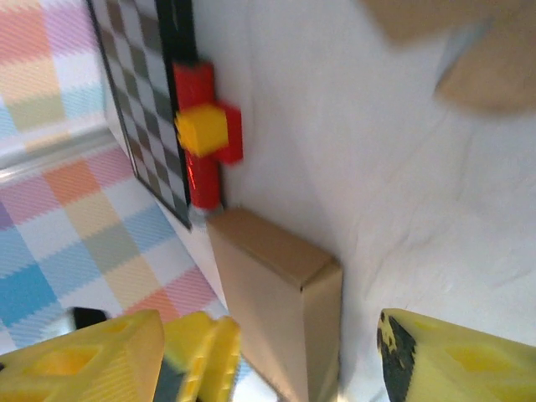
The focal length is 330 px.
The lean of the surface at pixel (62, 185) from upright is 0°.
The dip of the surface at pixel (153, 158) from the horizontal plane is 0°.
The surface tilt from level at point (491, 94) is 3°.
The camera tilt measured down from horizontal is 32°.
